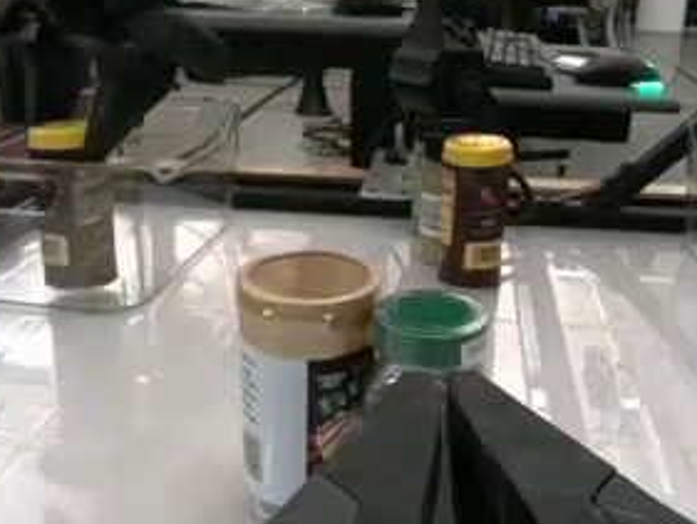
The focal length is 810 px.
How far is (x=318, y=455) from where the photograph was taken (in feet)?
1.033

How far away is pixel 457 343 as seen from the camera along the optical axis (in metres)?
0.262

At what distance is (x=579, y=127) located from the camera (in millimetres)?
1142

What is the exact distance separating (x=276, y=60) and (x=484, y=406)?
110.3cm

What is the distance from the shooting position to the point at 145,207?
576mm

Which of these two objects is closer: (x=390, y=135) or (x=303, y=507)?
(x=303, y=507)

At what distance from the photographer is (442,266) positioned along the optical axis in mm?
616

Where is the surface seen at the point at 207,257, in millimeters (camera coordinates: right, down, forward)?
(-116, -4, 665)

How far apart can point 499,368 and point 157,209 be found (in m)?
0.273

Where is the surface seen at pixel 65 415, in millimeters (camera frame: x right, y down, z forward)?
(-154, 84, 442)

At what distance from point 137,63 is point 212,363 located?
19.8 centimetres

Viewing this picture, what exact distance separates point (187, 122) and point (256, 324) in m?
0.465

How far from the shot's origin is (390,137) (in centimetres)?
99.8

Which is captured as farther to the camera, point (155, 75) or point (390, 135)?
point (390, 135)

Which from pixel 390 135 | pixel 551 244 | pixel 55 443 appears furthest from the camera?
pixel 390 135

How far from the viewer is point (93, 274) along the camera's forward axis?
554mm

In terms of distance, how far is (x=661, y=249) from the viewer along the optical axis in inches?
27.35

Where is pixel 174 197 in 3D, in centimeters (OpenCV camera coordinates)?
(-13.3, -5.0, 62.3)

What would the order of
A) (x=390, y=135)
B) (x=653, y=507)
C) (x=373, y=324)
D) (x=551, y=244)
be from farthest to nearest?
(x=390, y=135) > (x=551, y=244) > (x=373, y=324) > (x=653, y=507)

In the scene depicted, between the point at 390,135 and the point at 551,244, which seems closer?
the point at 551,244

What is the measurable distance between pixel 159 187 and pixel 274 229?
0.516 feet

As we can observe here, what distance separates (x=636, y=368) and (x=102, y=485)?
1.056ft

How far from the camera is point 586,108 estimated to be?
112.5 cm
